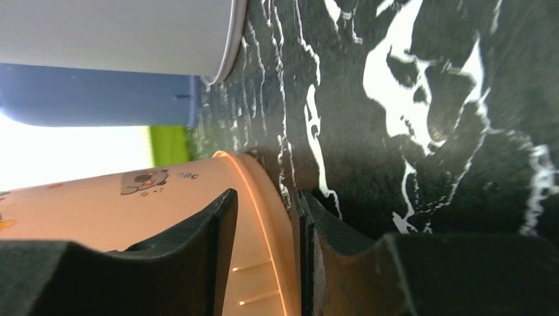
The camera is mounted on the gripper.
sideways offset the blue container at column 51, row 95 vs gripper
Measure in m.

The TCP must translate sideways to align with the blue container, by 0.287 meters left.

